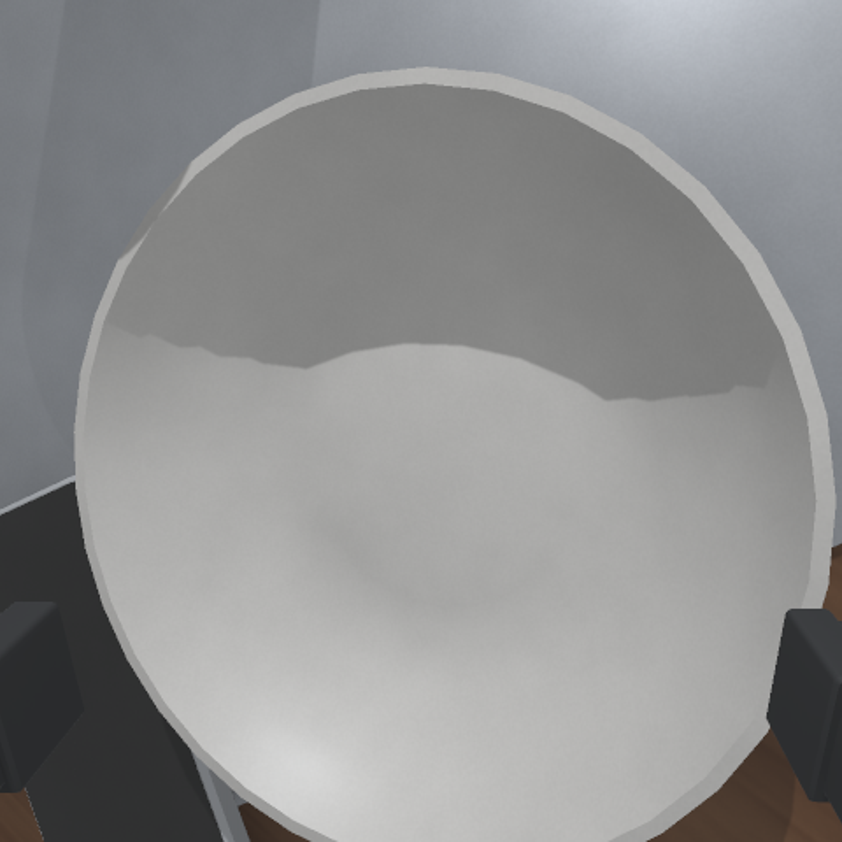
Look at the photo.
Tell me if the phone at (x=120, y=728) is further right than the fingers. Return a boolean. false
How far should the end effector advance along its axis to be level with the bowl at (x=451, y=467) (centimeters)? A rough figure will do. 7 cm
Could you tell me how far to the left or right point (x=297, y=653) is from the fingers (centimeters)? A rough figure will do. left: 4 cm
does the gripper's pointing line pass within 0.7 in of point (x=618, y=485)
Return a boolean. false
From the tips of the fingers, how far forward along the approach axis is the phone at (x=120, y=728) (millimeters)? 75 mm
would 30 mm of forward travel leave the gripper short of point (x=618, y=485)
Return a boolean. true
